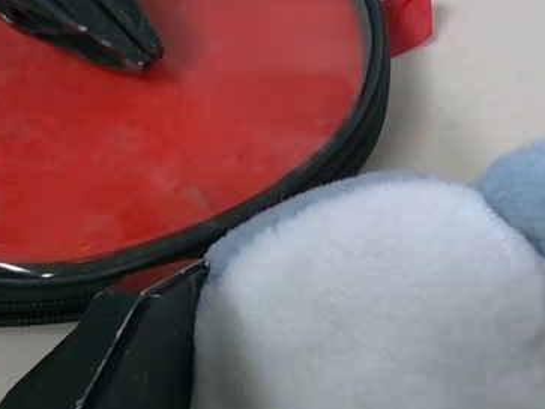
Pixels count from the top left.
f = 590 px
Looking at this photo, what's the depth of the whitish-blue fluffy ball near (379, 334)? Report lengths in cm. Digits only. 8.8
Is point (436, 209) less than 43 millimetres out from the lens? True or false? False
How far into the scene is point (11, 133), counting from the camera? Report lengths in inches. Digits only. 7.0
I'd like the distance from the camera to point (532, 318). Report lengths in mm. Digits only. 89
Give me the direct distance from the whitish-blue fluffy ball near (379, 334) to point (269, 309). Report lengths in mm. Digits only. 17
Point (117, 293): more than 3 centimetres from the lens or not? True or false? True
